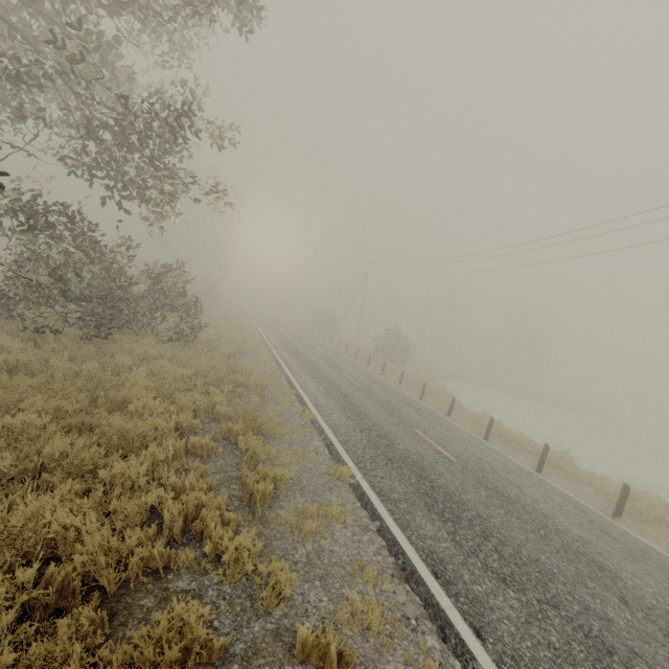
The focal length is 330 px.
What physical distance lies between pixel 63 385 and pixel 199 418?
291 cm

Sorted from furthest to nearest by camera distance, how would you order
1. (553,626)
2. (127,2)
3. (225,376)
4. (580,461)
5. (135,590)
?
(580,461), (225,376), (127,2), (553,626), (135,590)

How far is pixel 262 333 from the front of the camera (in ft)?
89.2

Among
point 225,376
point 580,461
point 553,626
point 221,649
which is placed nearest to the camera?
point 221,649

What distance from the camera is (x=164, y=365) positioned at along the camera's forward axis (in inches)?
407

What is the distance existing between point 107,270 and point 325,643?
1240 centimetres

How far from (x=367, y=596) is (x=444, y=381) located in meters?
33.2

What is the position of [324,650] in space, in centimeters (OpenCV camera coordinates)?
(-10, 314, 332)

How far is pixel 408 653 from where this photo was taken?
3.62m

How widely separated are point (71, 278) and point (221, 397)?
5.65 m

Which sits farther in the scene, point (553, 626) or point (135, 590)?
point (553, 626)

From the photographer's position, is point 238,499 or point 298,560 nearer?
point 298,560

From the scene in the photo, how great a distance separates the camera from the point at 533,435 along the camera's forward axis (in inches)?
795

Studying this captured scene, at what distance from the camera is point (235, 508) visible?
17.5 feet

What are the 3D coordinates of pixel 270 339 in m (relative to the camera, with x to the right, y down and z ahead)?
(-4.83, 0.35, 25.14)

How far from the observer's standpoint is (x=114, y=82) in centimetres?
686

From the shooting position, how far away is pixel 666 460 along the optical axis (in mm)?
26562

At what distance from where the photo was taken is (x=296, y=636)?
140 inches

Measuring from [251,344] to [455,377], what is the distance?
1055 inches

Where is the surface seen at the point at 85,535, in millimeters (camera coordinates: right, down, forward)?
(-2687, 2169, 3605)

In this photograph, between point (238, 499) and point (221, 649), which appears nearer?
point (221, 649)

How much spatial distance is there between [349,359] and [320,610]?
76.0 feet
